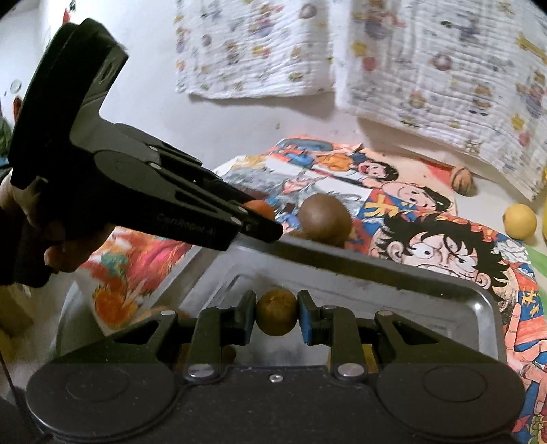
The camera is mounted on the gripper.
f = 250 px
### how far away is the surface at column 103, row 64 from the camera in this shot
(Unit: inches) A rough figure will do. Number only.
3

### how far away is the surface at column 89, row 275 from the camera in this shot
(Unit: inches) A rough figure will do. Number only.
9

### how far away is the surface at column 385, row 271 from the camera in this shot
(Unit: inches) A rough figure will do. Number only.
9

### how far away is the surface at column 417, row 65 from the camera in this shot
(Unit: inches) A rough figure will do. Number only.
12

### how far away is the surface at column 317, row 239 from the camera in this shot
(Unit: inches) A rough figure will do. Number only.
10

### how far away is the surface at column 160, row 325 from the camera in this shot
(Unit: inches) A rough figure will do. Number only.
3

